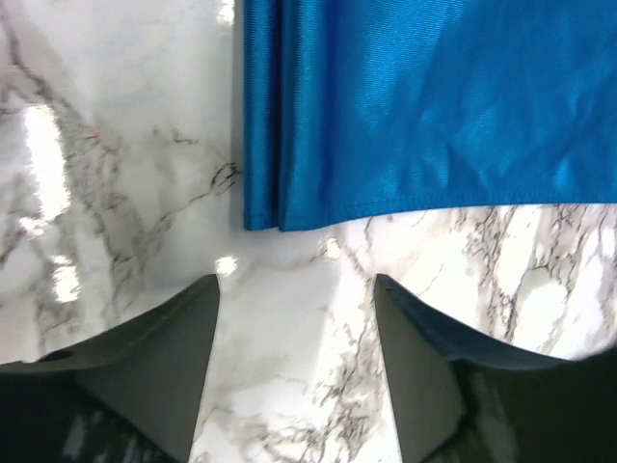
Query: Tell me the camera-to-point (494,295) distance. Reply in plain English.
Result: I'd estimate 8.9 in.
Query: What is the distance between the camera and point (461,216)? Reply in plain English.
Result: 7.5 in, roughly.
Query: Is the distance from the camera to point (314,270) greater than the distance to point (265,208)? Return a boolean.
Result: true
